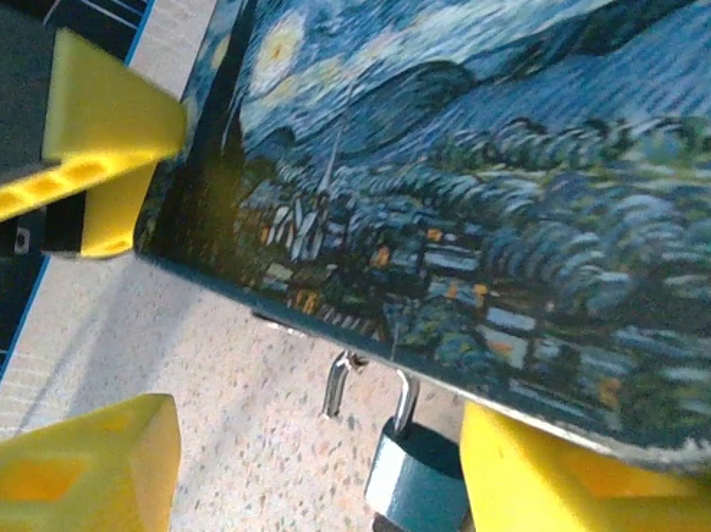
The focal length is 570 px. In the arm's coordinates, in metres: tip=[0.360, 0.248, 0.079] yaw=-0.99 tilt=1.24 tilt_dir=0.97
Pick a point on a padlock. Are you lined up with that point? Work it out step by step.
Padlock: pixel (424, 488)
Spot straight below the gripper: (319, 421)
Offset right in the image ≈ -0.021 m, after correcting for the viewing angle (in raw pixels, the point is right of the landing spot)
Offset up in the image ≈ -0.003 m
Image right, in the arm's axes = (cos(yaw), sin(yaw)) = (cos(-0.99), sin(-0.99)) = (0.549, -0.836)
Image up, in the arm's axes = (-sin(yaw), cos(yaw)) = (0.836, 0.549)
Move = offset right × image right + offset up × image up = -0.021 × (0.549, -0.836) + (-0.003) × (0.836, 0.549) = (-0.014, 0.016) m
Target = tip + move = (0.360, 0.248) + (-0.014, 0.016) = (0.346, 0.264) m
Length of the move = √((-0.014)² + 0.016²) = 0.021 m
Lined up (within 0.02 m)? 0.021 ≥ 0.02, so no
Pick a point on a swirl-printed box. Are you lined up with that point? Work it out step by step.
Swirl-printed box: pixel (496, 105)
Spot straight below the gripper: (319, 421)
Offset right in the image ≈ 0.046 m
Offset up in the image ≈ 0.032 m
Image right, in the arm's axes = (cos(yaw), sin(yaw)) = (cos(-0.99), sin(-0.99)) = (0.549, -0.836)
Image up, in the arm's axes = (-sin(yaw), cos(yaw)) = (0.836, 0.549)
Move = offset right × image right + offset up × image up = 0.046 × (0.549, -0.836) + 0.032 × (0.836, 0.549) = (0.052, -0.021) m
Target = tip + move = (0.360, 0.248) + (0.052, -0.021) = (0.412, 0.227) m
Length of the move = √(0.052² + (-0.021)²) = 0.056 m
Lined up (within 0.02 m)? 0.056 ≥ 0.02, so no
